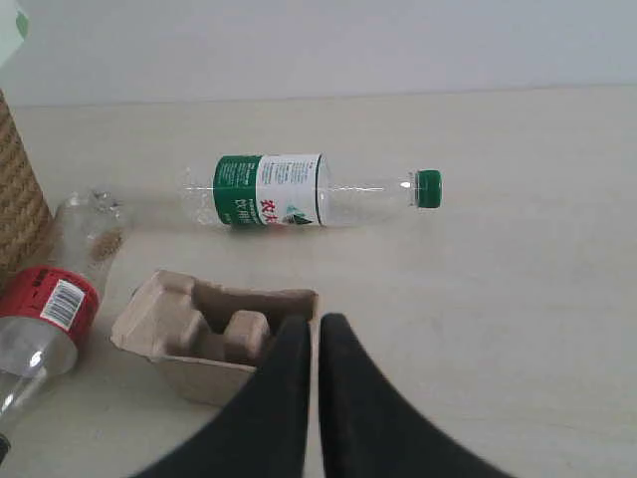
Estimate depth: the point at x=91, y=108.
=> 734 millimetres.
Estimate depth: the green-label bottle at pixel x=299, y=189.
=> 409 millimetres.
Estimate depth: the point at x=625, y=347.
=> 312 millimetres.
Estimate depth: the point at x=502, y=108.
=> 590 millimetres.
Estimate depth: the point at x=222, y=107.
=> 688 millimetres.
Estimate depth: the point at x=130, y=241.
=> 456 millimetres.
